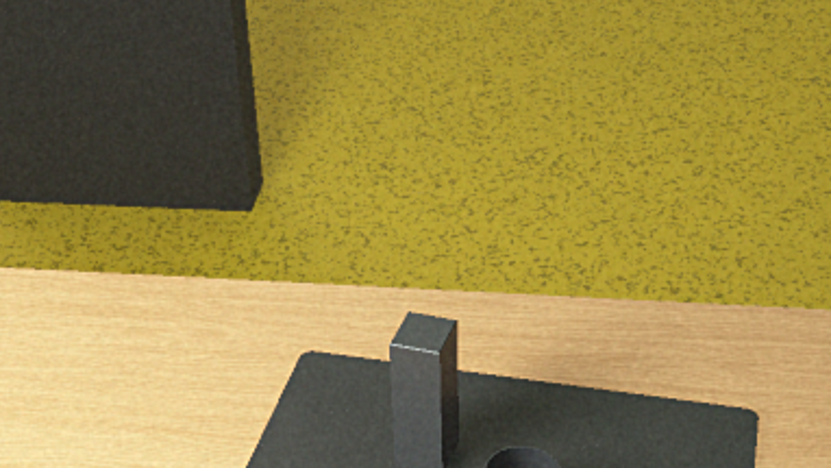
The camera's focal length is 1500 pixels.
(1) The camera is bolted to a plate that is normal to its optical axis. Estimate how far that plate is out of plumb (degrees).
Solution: 33
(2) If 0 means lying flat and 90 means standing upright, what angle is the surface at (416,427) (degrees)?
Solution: 90
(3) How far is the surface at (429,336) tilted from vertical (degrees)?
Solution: 90
